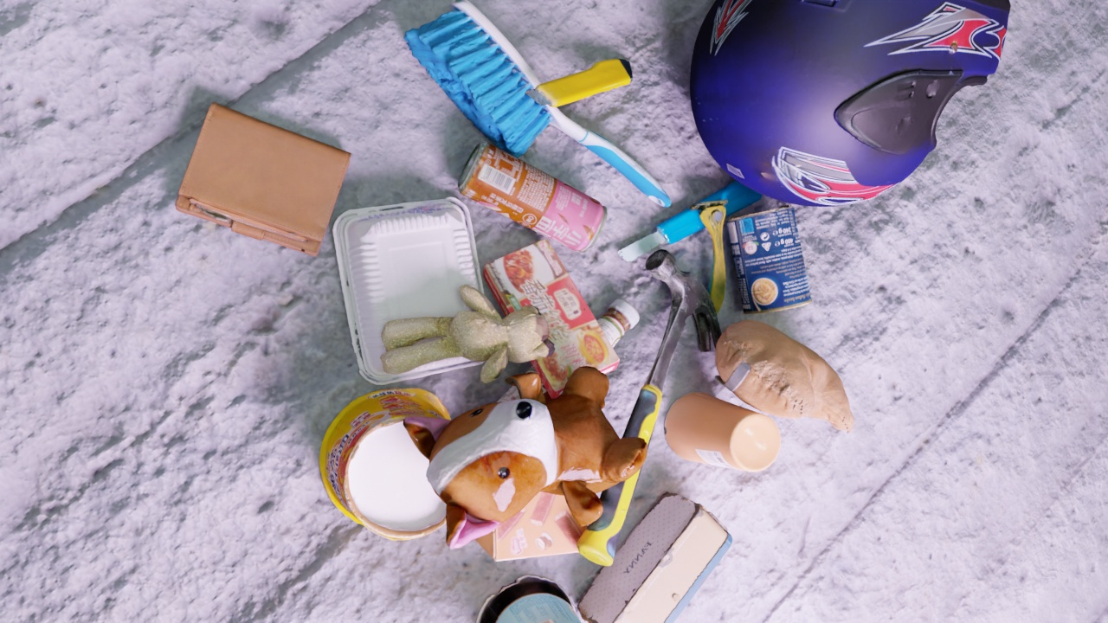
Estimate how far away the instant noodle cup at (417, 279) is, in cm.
76.6
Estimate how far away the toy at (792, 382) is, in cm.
86.8
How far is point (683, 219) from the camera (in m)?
0.878
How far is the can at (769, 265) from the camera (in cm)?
88.6
